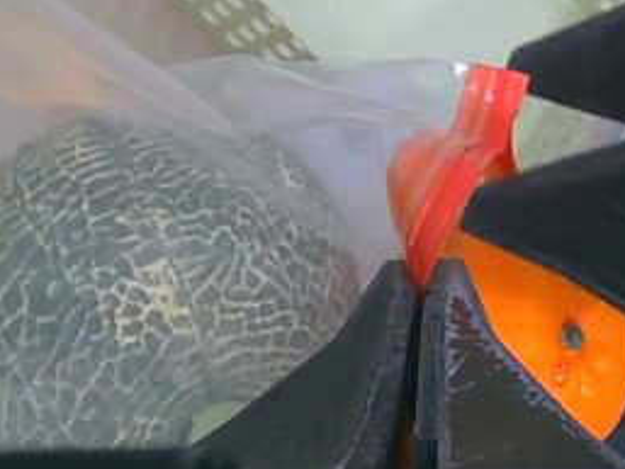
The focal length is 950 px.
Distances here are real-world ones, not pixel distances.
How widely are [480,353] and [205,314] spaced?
0.429 feet

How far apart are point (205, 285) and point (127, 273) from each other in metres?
0.017

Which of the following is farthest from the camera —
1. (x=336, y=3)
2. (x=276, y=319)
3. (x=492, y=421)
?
(x=336, y=3)

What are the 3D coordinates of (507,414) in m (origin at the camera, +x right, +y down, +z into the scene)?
(0.017, 0.016, 0.085)

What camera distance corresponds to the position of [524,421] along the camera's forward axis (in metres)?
0.084

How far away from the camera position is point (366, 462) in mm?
76

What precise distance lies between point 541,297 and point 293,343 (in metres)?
0.064

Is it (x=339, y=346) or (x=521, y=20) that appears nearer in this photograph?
(x=339, y=346)

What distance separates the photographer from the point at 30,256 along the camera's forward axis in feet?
0.758

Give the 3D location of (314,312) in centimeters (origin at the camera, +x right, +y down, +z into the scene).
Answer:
(0.1, 1.8, 22.7)

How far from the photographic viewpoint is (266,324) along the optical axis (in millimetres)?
227

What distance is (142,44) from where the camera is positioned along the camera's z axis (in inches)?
17.40

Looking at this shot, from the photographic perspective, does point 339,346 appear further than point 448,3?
No

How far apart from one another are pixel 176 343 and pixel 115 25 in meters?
0.248

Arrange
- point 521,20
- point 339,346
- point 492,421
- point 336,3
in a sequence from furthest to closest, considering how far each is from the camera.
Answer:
point 521,20 → point 336,3 → point 339,346 → point 492,421

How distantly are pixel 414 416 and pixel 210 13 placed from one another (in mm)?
364

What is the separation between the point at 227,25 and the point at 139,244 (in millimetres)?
224

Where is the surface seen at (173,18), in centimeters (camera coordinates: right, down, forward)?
(-6.4, -10.1, 44.9)

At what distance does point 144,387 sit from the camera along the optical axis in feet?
0.747

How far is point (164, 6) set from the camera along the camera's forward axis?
1.469ft

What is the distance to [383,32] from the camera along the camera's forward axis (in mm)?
498

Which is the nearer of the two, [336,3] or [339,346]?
[339,346]

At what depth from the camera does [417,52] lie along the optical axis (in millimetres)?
507
